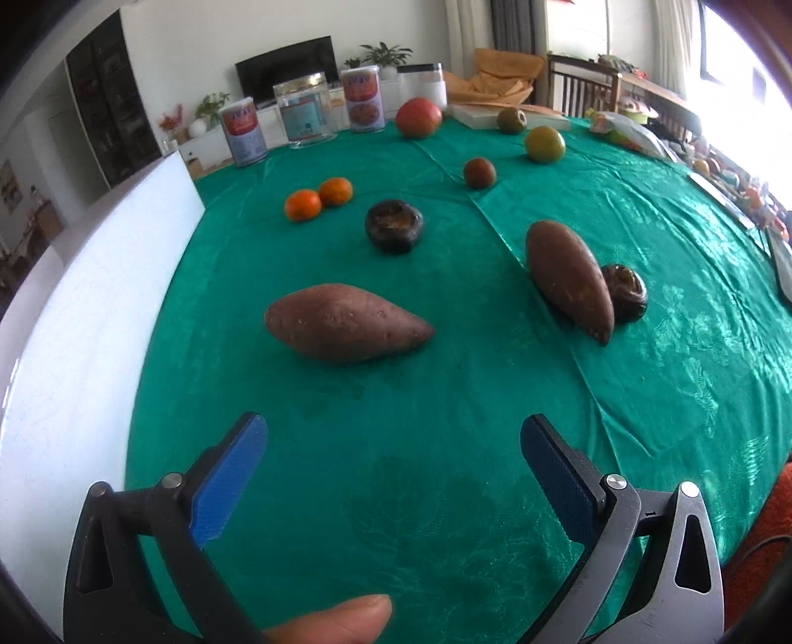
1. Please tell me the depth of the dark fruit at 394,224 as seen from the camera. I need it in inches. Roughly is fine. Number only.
8
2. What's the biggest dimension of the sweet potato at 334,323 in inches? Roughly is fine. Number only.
3
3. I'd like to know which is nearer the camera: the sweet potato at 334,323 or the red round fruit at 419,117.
sweet potato
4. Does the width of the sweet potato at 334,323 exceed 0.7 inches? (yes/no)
yes
